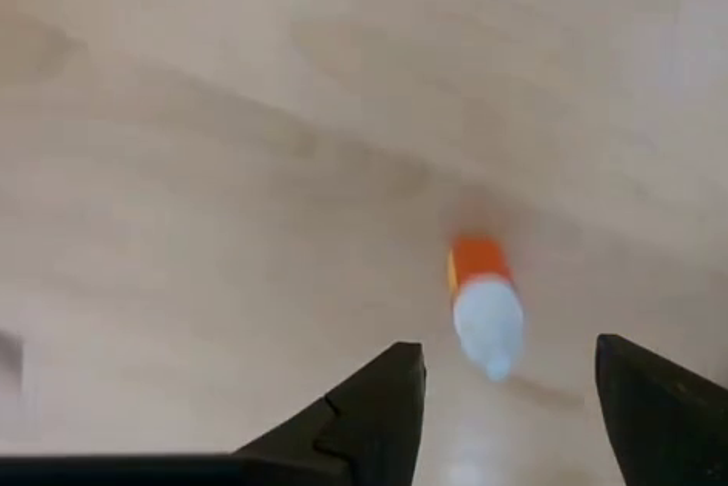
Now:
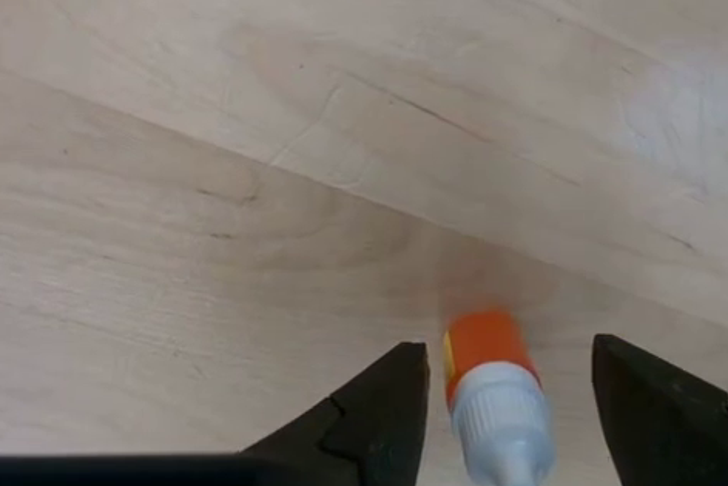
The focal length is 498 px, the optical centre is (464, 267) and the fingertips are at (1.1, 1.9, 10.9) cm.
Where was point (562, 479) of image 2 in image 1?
[524, 359]
